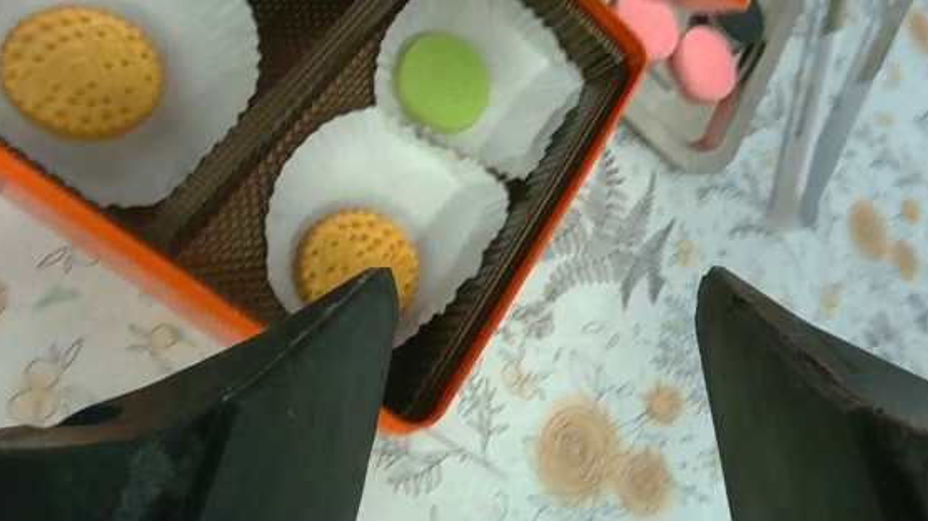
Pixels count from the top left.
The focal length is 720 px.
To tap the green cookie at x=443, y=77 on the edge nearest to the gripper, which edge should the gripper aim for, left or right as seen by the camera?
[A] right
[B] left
A
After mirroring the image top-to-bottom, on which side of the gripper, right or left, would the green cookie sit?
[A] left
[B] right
A
